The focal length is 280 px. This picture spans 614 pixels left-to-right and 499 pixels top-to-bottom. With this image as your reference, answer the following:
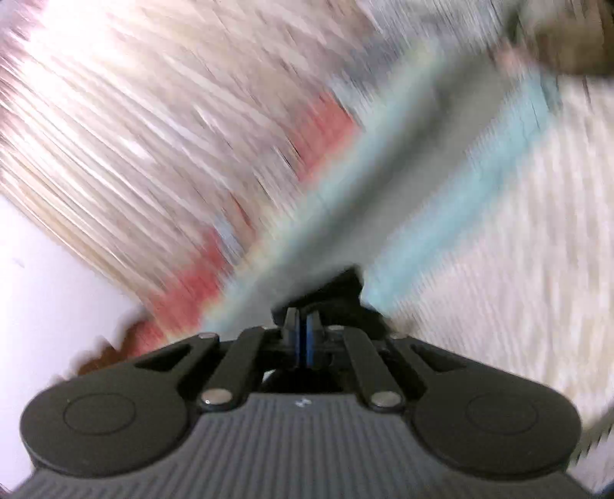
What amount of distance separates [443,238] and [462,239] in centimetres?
3.2

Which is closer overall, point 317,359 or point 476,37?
point 317,359

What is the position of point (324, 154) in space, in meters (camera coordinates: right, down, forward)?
(0.059, -0.237, 0.703)

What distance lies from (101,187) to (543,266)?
64.67 inches

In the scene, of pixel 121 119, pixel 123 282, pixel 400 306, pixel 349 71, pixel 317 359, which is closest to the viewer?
pixel 317 359

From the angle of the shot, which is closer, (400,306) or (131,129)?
(400,306)

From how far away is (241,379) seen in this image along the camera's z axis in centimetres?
6.3

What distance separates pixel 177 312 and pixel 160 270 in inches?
19.04

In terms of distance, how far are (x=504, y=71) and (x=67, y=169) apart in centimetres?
180.8

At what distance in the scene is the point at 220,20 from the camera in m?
0.901

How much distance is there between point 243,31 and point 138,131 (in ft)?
2.138

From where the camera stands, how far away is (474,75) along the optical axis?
39.2 centimetres

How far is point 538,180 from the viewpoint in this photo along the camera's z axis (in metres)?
0.225

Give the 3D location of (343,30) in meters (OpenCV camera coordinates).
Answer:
(0.181, -0.938, 0.976)

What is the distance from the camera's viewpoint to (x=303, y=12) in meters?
0.917

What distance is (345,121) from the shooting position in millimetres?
685

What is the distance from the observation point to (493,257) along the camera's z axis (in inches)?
9.90

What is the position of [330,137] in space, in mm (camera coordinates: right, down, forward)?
(78, -296, 731)

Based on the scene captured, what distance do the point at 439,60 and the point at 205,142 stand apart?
1018mm

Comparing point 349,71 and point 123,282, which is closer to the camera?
point 349,71

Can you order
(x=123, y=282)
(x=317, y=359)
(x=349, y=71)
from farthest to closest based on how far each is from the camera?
(x=123, y=282) → (x=349, y=71) → (x=317, y=359)

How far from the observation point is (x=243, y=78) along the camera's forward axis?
3.432 feet

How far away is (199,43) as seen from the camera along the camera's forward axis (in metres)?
0.944
